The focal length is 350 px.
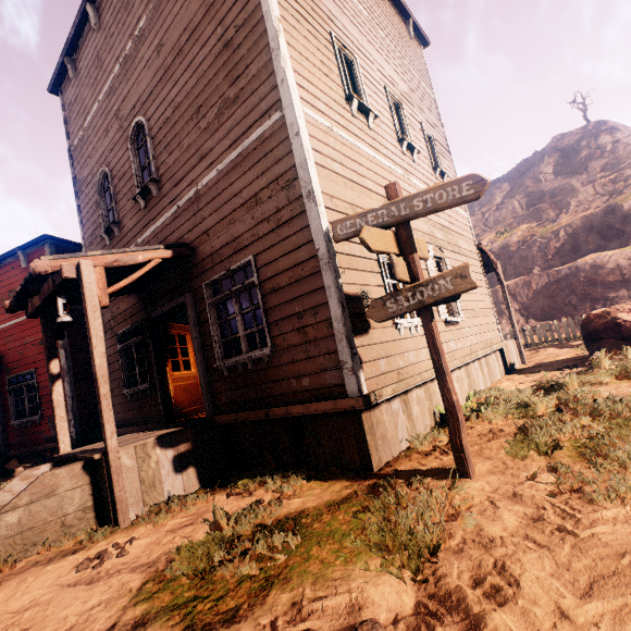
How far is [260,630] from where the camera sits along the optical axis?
6.71ft

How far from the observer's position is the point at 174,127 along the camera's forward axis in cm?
670

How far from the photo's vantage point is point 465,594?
76.4 inches

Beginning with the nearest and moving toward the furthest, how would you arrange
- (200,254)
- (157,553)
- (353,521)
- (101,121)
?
1. (353,521)
2. (157,553)
3. (200,254)
4. (101,121)

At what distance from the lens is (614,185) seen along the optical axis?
2659 centimetres

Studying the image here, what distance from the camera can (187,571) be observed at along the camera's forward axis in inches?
112

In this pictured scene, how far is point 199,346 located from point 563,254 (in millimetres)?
24389

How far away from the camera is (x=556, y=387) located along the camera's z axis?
19.8 feet

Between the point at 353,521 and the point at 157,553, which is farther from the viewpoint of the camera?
the point at 157,553

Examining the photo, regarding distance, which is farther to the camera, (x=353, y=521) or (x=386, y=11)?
(x=386, y=11)

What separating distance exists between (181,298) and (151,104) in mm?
4076

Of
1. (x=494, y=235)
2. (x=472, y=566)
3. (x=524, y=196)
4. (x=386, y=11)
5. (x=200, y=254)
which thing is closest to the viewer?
(x=472, y=566)

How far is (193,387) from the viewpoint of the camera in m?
8.26

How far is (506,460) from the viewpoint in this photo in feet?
12.2

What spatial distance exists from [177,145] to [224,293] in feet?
10.2

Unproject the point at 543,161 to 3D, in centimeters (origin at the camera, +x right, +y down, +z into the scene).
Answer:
(2603, -1747, 4047)

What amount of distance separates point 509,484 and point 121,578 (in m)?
3.68

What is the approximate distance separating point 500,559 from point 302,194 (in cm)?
427

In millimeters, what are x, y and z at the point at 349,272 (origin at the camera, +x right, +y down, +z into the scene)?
(472, -579, 4812)

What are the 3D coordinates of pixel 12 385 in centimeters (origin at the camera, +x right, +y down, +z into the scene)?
(-976, 228, 1113)

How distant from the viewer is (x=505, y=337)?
16.0 meters

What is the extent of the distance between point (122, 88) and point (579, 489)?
10.5 m

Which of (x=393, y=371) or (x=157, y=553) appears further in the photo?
(x=393, y=371)
